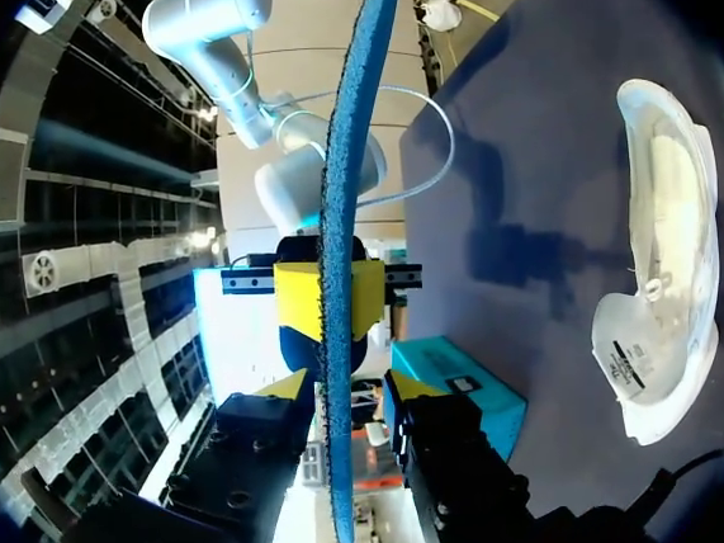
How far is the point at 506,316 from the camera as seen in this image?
41.0 centimetres

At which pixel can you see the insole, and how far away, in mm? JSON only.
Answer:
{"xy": [345, 211], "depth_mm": 57}

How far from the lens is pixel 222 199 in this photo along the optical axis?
190.4 centimetres

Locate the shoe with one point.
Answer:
(662, 277)

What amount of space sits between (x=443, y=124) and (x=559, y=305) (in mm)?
496

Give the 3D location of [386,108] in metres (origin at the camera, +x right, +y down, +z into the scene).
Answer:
(0.217, -1.363, 1.949)

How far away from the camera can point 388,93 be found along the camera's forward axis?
1.918 metres

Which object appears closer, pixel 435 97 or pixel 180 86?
pixel 435 97

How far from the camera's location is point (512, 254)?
39.0 centimetres

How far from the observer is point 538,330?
12.98 inches

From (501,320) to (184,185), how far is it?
7.137 meters

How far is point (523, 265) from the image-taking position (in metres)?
0.365

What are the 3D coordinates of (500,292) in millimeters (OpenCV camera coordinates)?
(245, 37, 430)

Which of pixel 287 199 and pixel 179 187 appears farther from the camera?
pixel 179 187

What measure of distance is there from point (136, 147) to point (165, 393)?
4.987m

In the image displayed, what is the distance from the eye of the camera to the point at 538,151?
0.293 m

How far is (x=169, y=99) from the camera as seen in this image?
395.3 centimetres

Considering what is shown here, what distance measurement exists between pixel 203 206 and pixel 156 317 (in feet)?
11.342

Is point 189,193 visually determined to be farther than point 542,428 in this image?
Yes
